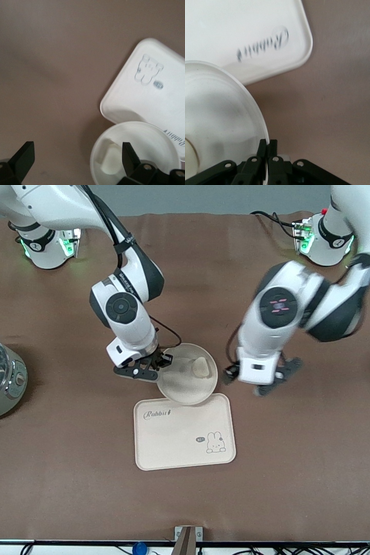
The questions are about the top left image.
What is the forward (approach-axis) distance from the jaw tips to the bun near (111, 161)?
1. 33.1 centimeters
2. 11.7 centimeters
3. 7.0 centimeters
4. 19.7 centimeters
4.
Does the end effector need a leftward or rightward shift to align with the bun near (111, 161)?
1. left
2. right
2.
